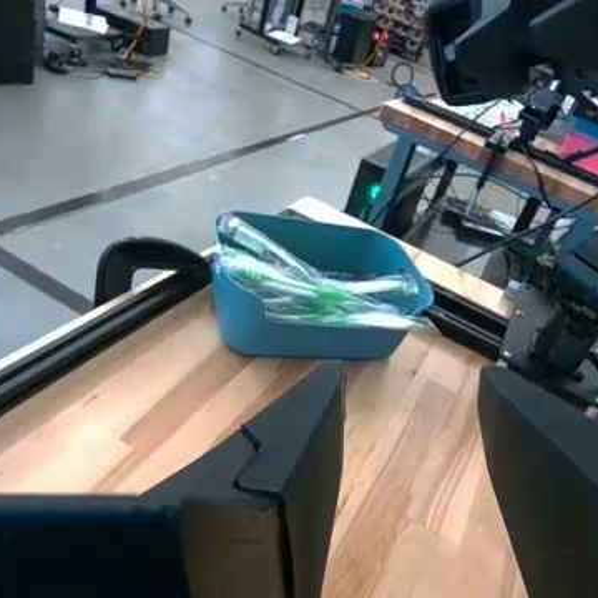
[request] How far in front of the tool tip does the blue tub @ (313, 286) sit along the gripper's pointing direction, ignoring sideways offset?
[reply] 15.1 in
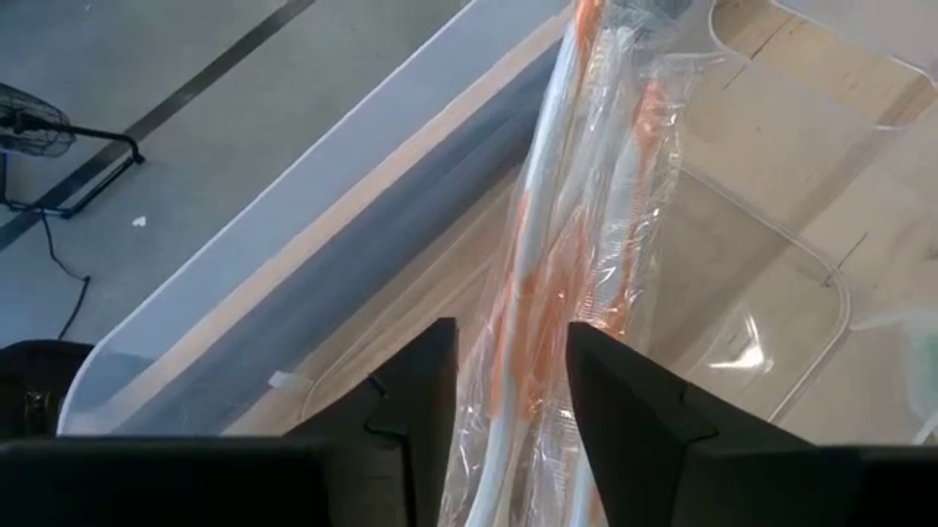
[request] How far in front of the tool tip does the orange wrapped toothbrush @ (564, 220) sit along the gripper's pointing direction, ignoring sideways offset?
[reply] 1.1 in
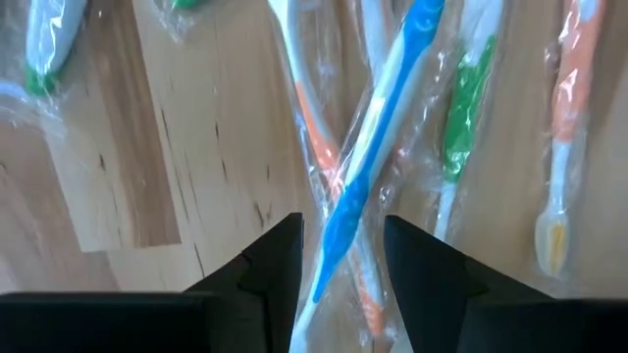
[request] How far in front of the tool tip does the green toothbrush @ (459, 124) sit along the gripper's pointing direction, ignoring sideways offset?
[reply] 1.6 in
